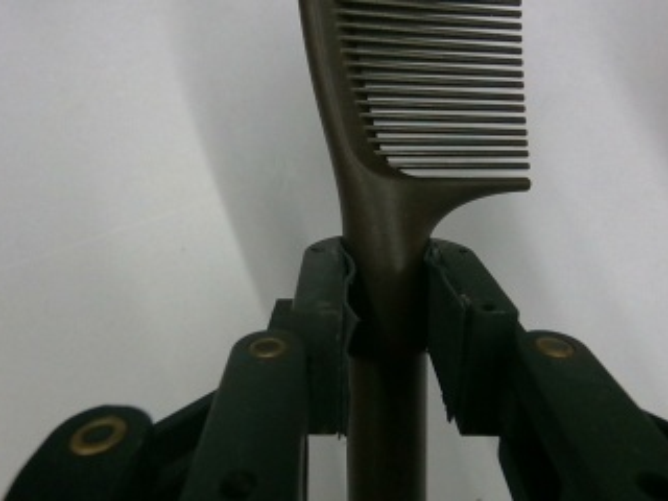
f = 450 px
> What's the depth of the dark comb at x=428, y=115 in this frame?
Roughly 8.7 cm from the viewpoint.
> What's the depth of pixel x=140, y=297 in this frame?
Roughly 15.0 cm from the viewpoint.
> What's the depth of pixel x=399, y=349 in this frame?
Roughly 9.1 cm from the viewpoint.
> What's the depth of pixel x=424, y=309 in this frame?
Roughly 9.1 cm from the viewpoint.
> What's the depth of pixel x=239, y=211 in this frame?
Roughly 15.7 cm from the viewpoint.
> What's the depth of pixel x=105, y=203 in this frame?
Roughly 15.6 cm from the viewpoint.
